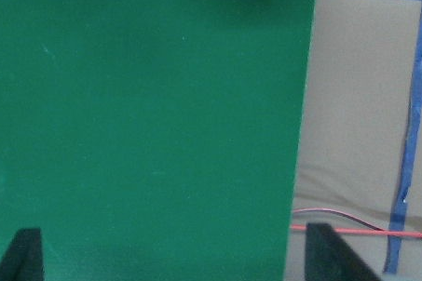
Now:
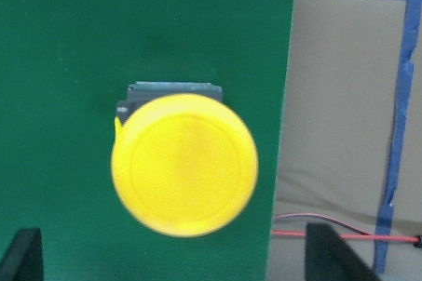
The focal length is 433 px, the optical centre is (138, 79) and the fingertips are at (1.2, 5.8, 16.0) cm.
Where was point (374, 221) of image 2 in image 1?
[387, 218]
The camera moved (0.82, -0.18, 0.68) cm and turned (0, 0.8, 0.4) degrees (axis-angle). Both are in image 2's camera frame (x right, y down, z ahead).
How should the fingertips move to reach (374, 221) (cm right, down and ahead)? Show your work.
In image 1: (387, 218)
Lens distortion: small
Corrected for the turn = (387, 218) rotated by (0, -0.8, -0.4) degrees = (380, 215)
Parallax in x = 380 - 374 = 6 px, too small to triangulate
Depth ≈ 27.1 cm
Right of the camera = (x - centre x) · depth / focal length = (374 - 138) · 27.1 / 433 = 14.8 cm
Down from the camera = (y - centre y) · depth / focal length = (221 - 79) · 27.1 / 433 = 8.9 cm
Offset = (right, down, depth) - fingertips = (14.8, 8.9, 27.1) - (1.2, 5.8, 16.0) = (13.6, 3.1, 11.1) cm
If I closed now, would that point be between the fingertips? no
